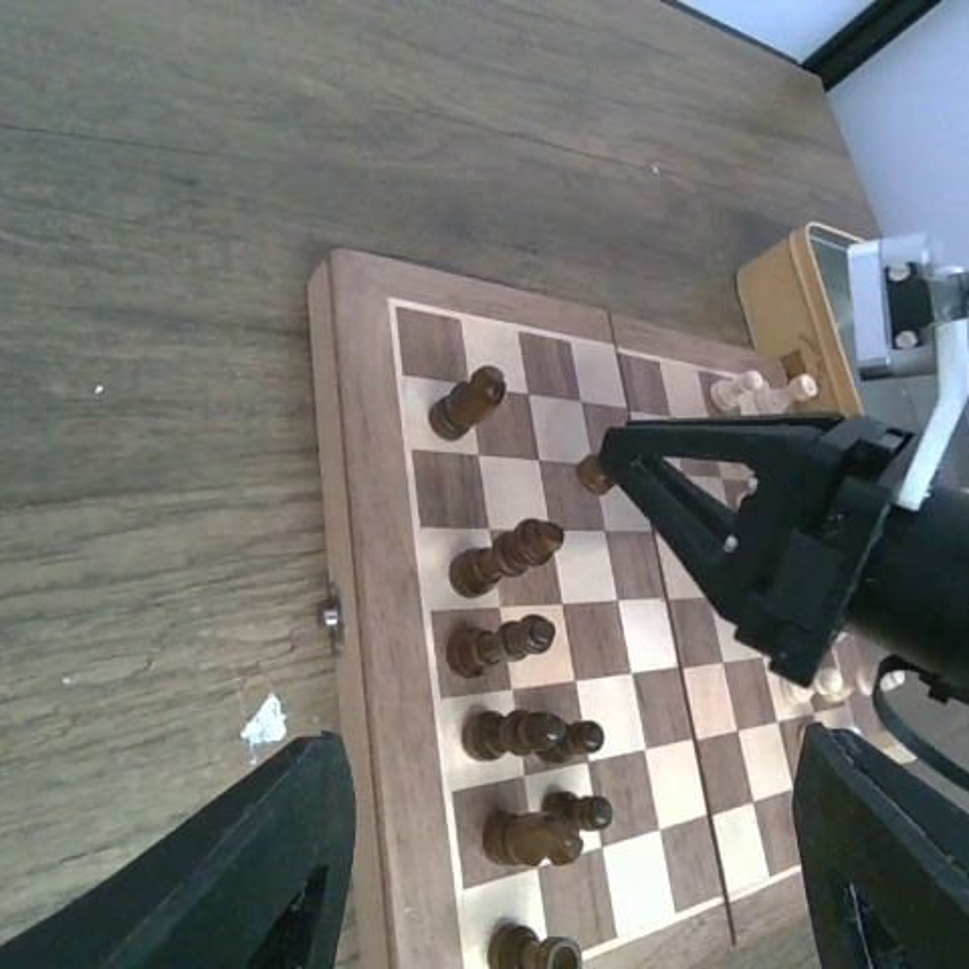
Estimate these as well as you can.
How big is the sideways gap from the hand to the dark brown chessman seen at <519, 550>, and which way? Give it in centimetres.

left 1.8

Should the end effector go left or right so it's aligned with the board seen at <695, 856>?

right

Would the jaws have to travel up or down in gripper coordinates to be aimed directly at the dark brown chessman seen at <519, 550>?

down

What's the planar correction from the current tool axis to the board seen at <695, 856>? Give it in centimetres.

right 4.9 and down 19.6

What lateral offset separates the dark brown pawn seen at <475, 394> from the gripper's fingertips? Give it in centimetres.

left 3.5

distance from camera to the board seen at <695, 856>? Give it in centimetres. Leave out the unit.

31.8

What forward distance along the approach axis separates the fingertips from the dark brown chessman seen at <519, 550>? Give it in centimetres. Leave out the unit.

15.6

